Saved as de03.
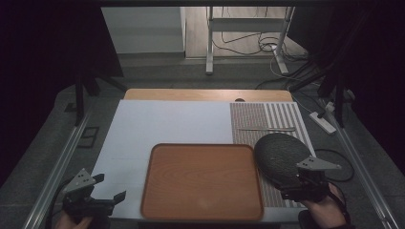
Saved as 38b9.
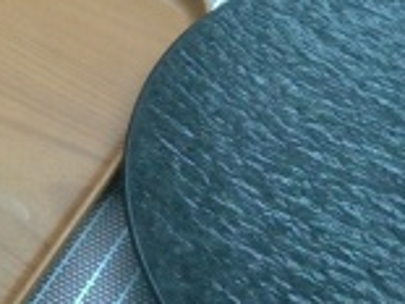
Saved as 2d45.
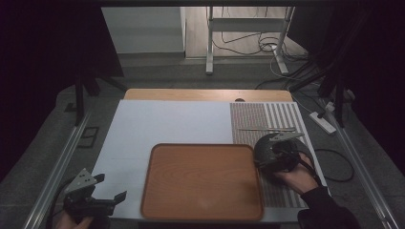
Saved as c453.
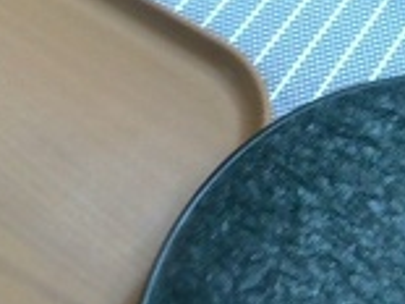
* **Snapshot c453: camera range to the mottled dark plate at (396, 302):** 6.6 inches
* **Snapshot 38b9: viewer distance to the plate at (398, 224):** 8.5 inches
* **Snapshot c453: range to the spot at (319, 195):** 6.9 inches
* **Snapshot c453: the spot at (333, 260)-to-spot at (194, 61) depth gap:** 1.6 inches
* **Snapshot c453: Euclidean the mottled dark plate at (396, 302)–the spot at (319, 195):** 1.5 inches
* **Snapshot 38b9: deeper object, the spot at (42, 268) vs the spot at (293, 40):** the spot at (293, 40)
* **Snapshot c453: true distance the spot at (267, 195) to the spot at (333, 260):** 1.1 inches
